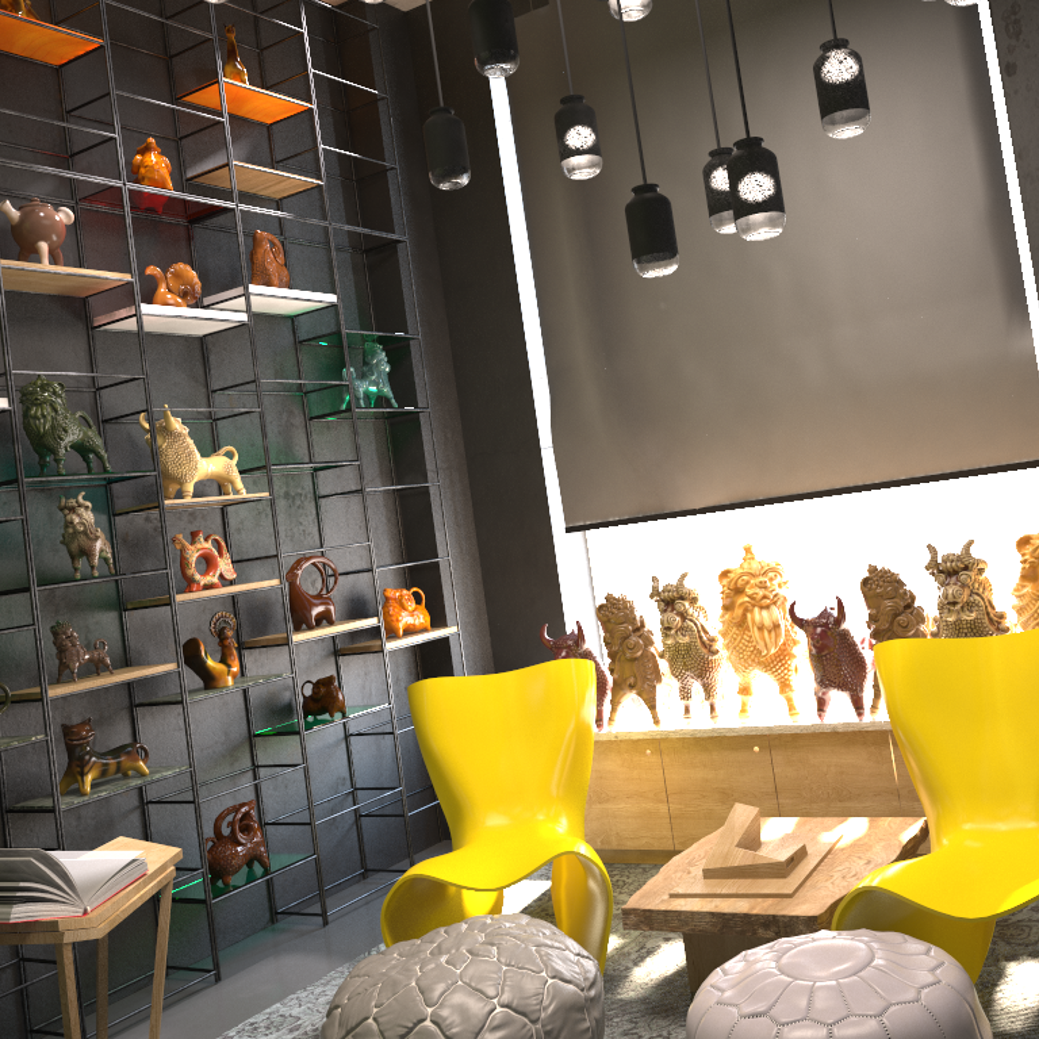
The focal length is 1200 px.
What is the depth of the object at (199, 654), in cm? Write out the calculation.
Edges: (219, 611), (219, 688)
Real span ≈ 27.9 cm
Span in pixels = 688 - 611 = 77 px
Distance from the camera = focal length · real span / span in pixels = 1200 · 27.9 / 77 = 434.8 cm
